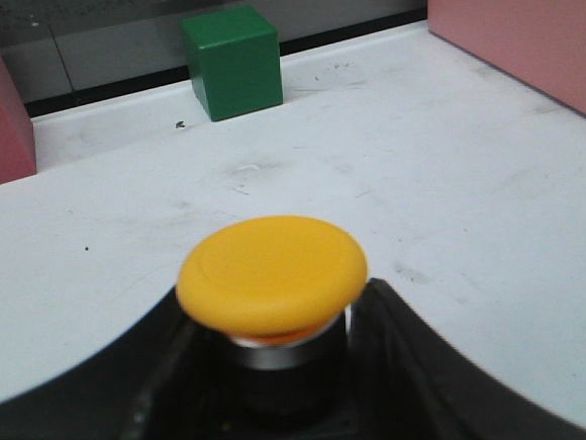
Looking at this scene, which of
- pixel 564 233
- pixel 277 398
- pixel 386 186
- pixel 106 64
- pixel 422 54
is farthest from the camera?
pixel 422 54

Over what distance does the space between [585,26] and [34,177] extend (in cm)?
30.3

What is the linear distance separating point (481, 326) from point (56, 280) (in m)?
0.174

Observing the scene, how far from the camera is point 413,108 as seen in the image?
0.998ft

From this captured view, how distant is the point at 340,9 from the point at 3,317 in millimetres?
302

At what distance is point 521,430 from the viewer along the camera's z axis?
0.066 m

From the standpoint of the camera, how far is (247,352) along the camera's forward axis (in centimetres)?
9.7

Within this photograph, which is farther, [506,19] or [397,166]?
[506,19]

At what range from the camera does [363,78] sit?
1.110 feet

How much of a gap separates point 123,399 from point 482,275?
0.167 m

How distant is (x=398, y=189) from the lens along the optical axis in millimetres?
248

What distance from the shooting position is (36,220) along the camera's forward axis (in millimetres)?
246

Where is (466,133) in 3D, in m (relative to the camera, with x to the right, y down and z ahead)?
(0.098, -0.049, 0.281)

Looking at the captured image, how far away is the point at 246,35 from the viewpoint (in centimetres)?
28.1

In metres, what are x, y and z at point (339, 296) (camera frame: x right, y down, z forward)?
(0.009, 0.015, 0.096)

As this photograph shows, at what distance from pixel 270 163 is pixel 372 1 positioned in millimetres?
188

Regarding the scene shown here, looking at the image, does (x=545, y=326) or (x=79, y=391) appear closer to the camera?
(x=79, y=391)

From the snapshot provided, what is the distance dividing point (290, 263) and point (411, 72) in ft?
0.906

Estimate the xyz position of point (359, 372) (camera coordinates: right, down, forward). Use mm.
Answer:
(14, 32, 106)

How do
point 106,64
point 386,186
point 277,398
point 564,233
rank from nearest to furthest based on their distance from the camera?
point 277,398 → point 564,233 → point 386,186 → point 106,64

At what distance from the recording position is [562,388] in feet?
0.545

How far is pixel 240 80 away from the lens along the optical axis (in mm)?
294

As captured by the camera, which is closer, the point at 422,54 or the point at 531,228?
the point at 531,228
